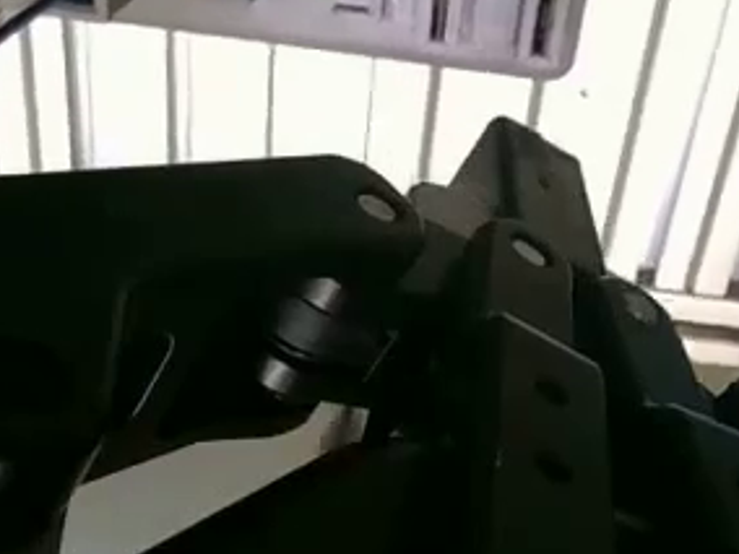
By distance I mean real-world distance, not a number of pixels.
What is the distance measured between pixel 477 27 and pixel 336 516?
31.1 centimetres

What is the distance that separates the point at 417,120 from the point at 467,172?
0.253 m

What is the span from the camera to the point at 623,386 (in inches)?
4.23

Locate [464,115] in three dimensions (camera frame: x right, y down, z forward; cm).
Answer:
(3.8, -6.3, 39.9)

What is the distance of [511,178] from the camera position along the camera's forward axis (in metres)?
0.142

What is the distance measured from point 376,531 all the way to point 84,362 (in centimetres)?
2.5

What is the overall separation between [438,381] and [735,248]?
0.349 m

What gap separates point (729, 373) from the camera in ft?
1.477

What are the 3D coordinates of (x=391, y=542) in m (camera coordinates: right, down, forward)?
(0.002, 0.020, 0.079)

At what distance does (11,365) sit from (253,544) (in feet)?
0.069

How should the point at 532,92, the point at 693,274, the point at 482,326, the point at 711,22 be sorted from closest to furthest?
the point at 482,326, the point at 711,22, the point at 532,92, the point at 693,274

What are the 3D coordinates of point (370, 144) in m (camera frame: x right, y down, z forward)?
(0.001, -0.053, 0.411)

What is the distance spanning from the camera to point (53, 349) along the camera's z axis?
0.257 ft

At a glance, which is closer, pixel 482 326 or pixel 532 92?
pixel 482 326

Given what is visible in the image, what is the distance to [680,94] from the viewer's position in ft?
1.256

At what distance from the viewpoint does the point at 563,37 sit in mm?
368

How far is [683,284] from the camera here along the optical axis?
430 mm

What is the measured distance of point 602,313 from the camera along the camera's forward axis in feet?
0.388

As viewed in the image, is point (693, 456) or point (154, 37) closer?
point (693, 456)

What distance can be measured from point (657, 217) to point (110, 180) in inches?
13.71

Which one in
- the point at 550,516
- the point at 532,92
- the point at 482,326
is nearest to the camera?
the point at 550,516

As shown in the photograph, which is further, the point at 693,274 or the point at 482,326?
the point at 693,274

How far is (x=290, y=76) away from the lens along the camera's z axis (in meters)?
0.399
